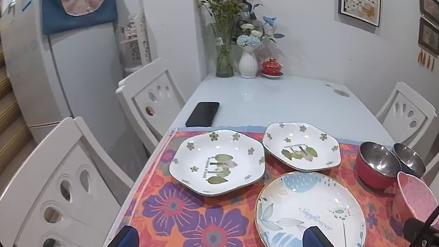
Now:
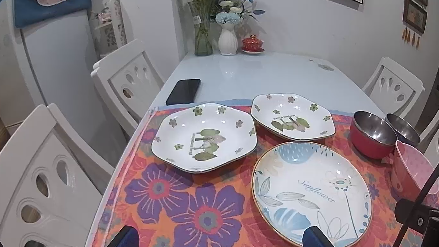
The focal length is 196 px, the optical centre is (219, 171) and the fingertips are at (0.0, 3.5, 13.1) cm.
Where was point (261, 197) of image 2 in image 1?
[263, 221]
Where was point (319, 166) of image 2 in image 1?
[321, 196]
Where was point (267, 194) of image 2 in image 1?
[269, 218]
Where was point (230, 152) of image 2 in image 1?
[240, 178]
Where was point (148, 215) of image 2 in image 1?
[162, 229]
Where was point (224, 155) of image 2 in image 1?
[234, 181]
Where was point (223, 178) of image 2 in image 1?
[231, 201]
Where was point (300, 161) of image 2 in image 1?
[303, 190]
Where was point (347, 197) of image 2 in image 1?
[344, 225]
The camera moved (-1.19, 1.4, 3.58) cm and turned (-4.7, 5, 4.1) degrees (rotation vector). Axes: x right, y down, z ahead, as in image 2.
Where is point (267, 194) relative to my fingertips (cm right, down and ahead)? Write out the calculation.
Match in image 1: (269, 218)
Lens distortion: too large to triangulate
Estimated depth ≈ 28.2 cm
Right of the camera ≈ 7.1 cm
Down from the camera ≈ 3.4 cm
Offset = (right, down, depth) − fingertips = (7.1, 3.4, 28.2) − (0.0, 3.5, 13.1) = (7.1, -0.1, 15.1) cm
Between the fingers? no
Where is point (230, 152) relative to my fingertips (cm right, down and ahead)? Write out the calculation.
Match in image 1: (240, 178)
Lens distortion: small
Without the rotation = (240, 178) rotated by (4.7, -5, -4.1) degrees = (223, 161)
Disparity in y = 161 − 152 = 9 px, too small to triangulate
Estimated depth ≈ 34.4 cm
Right of the camera = (x − centre x) × depth ÷ focal length = (230 − 219) × 34.4 ÷ 196 = 1.9 cm
Down from the camera = (y − centre y) × depth ÷ focal length = (152 − 171) × 34.4 ÷ 196 = -3.3 cm
Offset = (right, down, depth) − fingertips = (1.9, -3.3, 34.4) − (0.0, 3.5, 13.1) = (1.9, -6.8, 21.3) cm
Between the fingers? no
